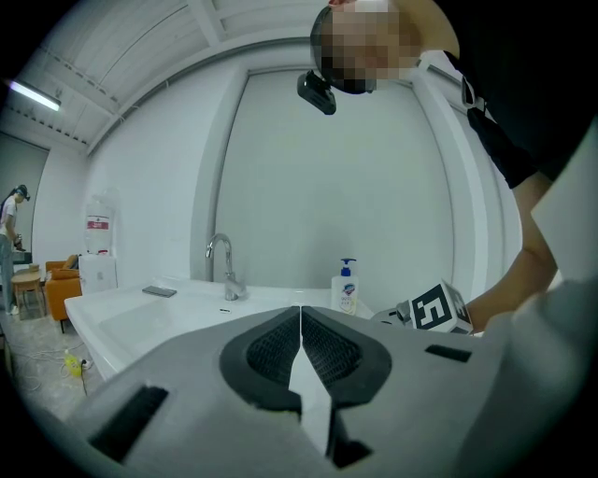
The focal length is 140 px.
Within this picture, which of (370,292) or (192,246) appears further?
(370,292)

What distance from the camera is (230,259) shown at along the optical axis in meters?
0.51

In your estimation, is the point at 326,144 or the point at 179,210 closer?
the point at 179,210

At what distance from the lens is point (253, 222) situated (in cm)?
72.9

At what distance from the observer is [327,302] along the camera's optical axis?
49.2 centimetres

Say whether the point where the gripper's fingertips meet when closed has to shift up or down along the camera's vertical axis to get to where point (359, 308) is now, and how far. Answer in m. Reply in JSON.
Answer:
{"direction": "down", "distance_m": 0.204}

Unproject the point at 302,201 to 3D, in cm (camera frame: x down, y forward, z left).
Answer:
(-19.6, 72.2, -1.5)

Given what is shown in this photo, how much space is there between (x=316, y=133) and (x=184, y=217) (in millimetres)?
891

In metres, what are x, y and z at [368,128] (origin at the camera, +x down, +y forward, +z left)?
(-0.734, 0.738, -0.459)

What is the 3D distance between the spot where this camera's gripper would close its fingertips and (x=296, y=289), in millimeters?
482

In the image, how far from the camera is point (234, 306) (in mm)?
457

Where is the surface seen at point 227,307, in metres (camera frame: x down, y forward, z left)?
(0.254, 0.454, 0.263)

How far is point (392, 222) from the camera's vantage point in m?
0.69

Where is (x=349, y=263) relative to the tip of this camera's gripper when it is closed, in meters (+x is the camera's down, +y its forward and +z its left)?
(0.030, 0.340, -0.160)

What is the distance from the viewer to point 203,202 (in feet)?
2.17

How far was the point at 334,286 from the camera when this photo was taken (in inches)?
16.77

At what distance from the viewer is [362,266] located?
68.1 centimetres

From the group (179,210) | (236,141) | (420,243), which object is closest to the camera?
(179,210)

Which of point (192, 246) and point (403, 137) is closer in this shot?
point (192, 246)

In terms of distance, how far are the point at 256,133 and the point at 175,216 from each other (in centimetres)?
70.1

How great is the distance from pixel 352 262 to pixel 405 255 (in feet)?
1.05

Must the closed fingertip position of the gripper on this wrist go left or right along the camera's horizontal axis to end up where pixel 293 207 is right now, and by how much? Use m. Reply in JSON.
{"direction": "left", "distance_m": 0.037}

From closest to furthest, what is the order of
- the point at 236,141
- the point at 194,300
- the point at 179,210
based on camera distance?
the point at 194,300 → the point at 179,210 → the point at 236,141

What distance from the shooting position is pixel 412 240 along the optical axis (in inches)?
26.57

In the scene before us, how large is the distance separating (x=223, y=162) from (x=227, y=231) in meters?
0.45

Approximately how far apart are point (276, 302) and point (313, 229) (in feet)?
1.27

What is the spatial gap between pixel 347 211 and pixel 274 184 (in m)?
0.42
